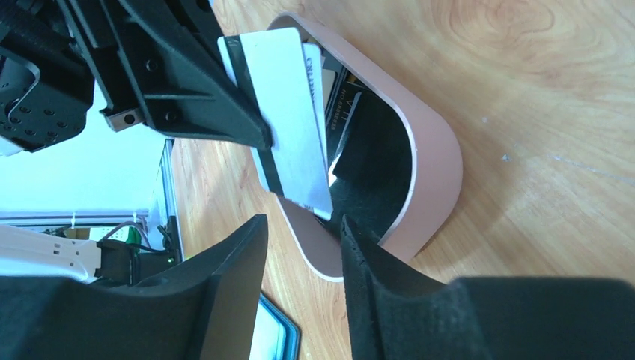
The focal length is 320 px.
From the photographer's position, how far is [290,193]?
0.175m

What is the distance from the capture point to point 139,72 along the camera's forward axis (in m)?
0.172

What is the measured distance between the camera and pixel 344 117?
0.191 m

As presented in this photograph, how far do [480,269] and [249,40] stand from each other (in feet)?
0.472

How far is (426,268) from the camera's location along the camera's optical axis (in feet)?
0.554

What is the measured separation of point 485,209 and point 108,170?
2.781 ft

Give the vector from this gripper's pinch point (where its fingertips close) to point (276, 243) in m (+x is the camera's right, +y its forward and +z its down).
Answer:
(-0.029, 0.153, 0.041)

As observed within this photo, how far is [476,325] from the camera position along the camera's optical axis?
3.0cm

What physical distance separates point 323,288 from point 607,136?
18.6cm

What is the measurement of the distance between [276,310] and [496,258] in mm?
201

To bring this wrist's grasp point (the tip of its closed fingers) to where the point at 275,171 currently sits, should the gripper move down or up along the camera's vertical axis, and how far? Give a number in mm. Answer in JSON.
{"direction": "up", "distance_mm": 23}

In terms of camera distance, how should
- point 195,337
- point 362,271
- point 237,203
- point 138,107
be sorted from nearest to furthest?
point 195,337, point 362,271, point 138,107, point 237,203

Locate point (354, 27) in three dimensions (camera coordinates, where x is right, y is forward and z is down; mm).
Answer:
(28, 228, -107)

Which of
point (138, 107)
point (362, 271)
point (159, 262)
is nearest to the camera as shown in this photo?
point (362, 271)

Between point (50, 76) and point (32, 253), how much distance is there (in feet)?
1.051

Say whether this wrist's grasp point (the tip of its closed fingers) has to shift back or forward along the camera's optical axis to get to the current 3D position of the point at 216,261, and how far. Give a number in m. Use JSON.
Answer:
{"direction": "back", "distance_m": 0.061}

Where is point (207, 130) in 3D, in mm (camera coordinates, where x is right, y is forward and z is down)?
(-59, 179, -27)

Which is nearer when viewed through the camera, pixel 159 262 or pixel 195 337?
pixel 195 337

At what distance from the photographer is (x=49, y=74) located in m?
0.223

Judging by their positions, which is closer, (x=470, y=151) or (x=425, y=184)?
(x=425, y=184)

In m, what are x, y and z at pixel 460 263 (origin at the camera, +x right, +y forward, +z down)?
(0.070, 0.154, 0.041)

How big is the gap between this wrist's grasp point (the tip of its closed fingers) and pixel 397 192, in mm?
54

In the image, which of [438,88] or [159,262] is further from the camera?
[159,262]

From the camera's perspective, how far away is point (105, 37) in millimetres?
162

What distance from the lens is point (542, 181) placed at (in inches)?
5.02

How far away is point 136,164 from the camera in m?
0.787

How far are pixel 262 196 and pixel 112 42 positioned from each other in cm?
19.6
